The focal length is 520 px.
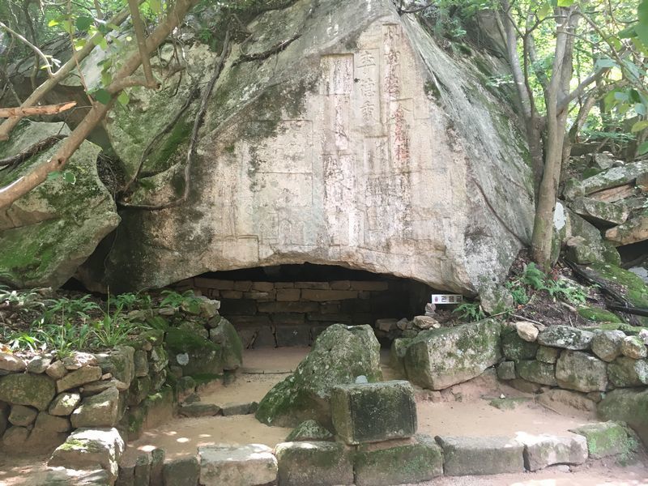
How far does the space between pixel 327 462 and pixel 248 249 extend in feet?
10.3

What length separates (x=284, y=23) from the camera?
301 inches

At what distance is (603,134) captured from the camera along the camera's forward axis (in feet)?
29.8

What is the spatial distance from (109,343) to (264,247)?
2.50 meters

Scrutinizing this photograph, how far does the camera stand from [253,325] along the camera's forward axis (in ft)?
31.2

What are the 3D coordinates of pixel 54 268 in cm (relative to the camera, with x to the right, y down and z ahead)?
(-307, 29, 589)

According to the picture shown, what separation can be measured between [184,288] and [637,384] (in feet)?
21.0

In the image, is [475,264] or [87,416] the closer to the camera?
[87,416]

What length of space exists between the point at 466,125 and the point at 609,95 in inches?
167

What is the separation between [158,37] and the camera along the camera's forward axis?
4688 millimetres

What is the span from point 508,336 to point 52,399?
504 cm

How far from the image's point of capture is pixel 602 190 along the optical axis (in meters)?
8.50

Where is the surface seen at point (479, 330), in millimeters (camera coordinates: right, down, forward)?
(1925, 1085, 6383)

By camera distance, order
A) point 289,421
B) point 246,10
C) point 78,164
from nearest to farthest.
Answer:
point 289,421, point 78,164, point 246,10

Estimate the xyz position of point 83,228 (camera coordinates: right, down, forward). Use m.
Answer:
(-2.85, -0.18, 6.12)

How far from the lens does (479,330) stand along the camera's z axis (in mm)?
6379

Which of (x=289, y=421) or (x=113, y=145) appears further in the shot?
(x=113, y=145)

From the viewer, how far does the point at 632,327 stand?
234 inches

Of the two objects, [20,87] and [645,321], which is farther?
[20,87]

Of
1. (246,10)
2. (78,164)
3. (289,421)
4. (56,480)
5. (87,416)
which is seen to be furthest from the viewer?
(246,10)

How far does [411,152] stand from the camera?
6.87 meters

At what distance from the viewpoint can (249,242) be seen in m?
6.84

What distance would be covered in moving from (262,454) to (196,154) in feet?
12.9
